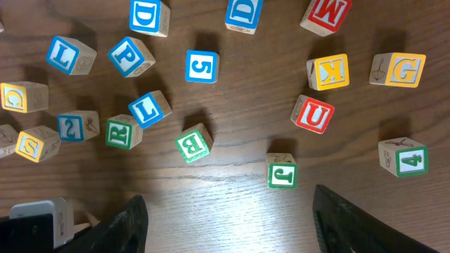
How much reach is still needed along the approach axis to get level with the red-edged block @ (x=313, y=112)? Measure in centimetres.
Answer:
14.1cm
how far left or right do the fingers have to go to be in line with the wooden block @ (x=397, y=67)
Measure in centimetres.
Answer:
Right 16.3cm
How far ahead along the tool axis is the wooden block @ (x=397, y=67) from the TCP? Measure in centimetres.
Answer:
14.4cm
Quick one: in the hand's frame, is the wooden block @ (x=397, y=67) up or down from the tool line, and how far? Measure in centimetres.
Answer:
Up 3.3cm
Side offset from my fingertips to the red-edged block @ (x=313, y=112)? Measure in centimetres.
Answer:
Right 8.9cm
